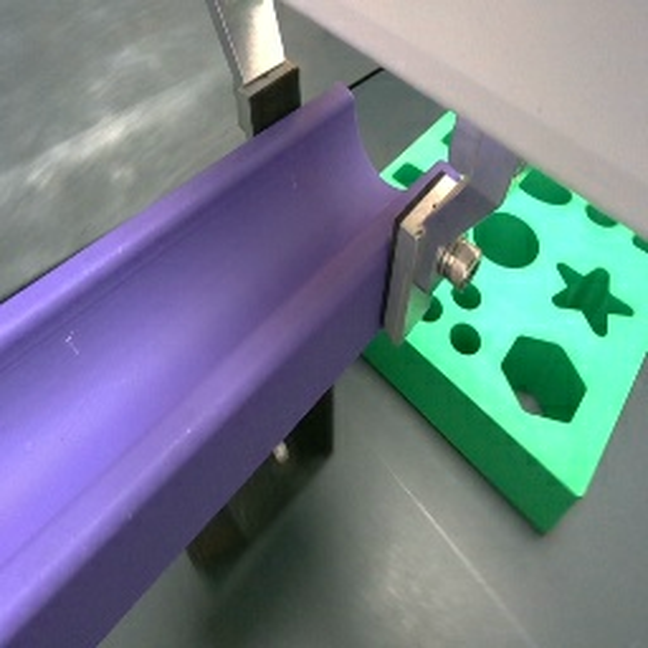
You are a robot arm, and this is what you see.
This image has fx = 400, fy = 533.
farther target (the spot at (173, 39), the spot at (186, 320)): The spot at (173, 39).
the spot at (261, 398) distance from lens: 0.103 m.
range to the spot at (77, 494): 0.103 m.
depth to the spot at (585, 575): 0.245 m.
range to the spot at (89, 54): 0.406 m.
